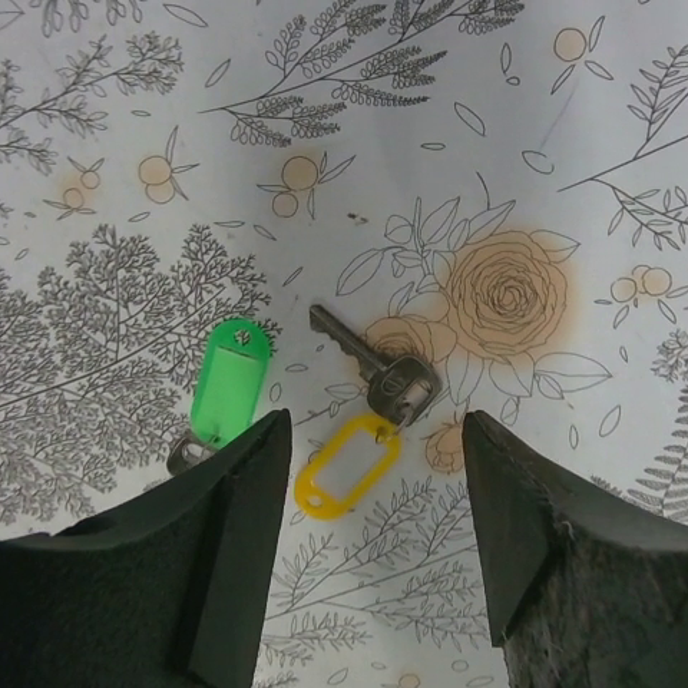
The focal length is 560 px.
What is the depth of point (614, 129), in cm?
16.8
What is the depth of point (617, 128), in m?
0.168
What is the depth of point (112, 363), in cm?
20.0
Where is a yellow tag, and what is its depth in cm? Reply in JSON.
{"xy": [313, 500], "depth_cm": 20.8}
